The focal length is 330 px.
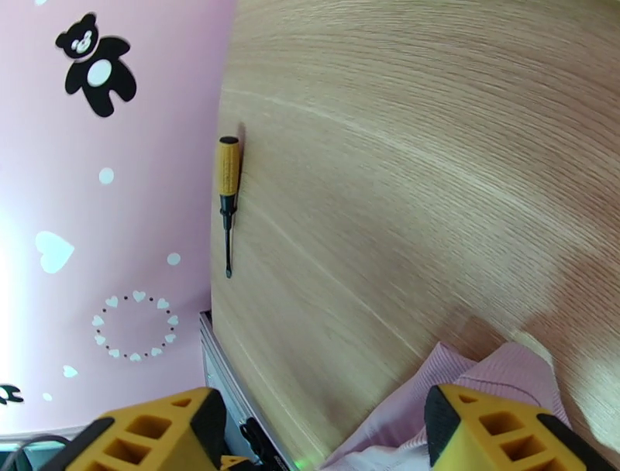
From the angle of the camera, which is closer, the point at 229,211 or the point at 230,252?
the point at 229,211

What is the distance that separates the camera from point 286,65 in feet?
0.69

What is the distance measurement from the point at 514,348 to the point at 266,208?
20.9cm

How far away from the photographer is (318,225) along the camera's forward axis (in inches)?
8.21

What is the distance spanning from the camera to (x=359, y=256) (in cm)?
18.1

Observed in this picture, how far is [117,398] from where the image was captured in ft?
1.74

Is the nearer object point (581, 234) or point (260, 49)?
point (581, 234)

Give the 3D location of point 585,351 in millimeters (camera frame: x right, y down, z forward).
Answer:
(98, 40, 83)

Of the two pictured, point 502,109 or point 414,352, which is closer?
point 502,109

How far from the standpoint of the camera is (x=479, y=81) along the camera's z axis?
0.344 feet

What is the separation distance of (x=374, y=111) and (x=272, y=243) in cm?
14.5

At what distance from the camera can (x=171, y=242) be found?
0.45 metres

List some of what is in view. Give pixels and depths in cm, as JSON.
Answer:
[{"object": "screwdriver", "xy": [228, 194], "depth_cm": 30.0}]

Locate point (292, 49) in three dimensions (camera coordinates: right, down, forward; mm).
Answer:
(-21, -139, 201)

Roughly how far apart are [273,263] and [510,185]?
20.0 centimetres

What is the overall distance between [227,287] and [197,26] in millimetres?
333

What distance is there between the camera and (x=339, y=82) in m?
0.17

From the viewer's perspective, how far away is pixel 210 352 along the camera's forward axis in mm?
540
